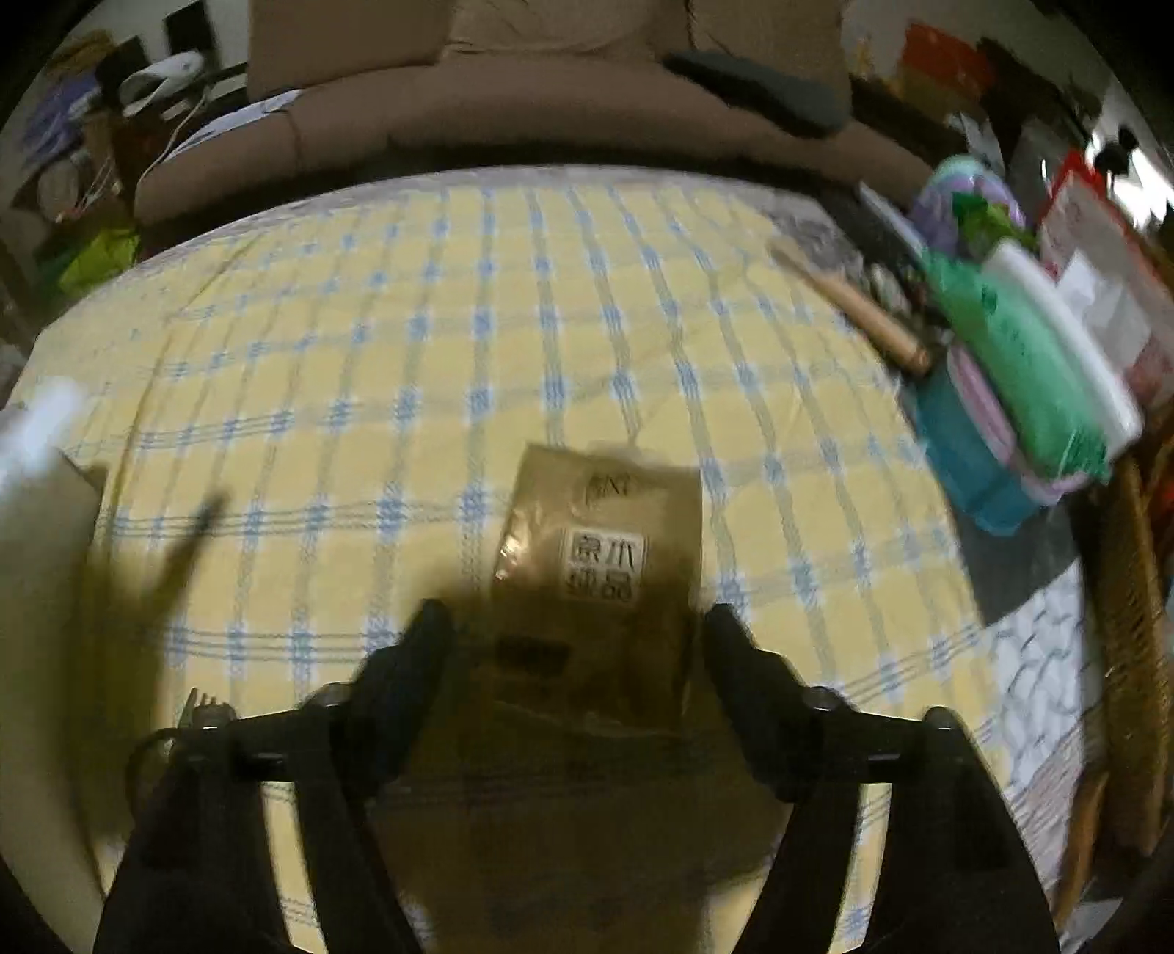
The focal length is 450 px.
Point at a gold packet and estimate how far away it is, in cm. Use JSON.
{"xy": [596, 571], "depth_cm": 10.6}
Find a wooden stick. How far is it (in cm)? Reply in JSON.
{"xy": [886, 332], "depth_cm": 19.6}
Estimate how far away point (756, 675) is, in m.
0.080
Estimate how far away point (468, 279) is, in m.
0.203
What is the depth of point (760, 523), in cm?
15.0
